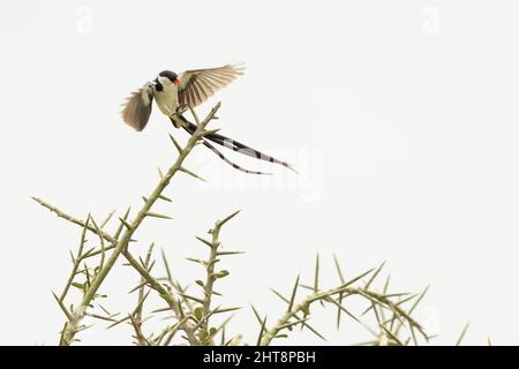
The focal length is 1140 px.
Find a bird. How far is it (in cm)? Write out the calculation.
Pixel: (186, 99)
Opposite edges: (144, 85), (294, 171)
Size in the image = √((294 - 144)² + (171 - 85)²) = 173 px
Physical size ≈ 17.5 cm
Distance = focal length · physical size / size in the image = 1140 · 17.5 / 173 = 115.3 cm
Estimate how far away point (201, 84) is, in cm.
118.7
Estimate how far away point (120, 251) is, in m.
0.594
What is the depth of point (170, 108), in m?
1.146
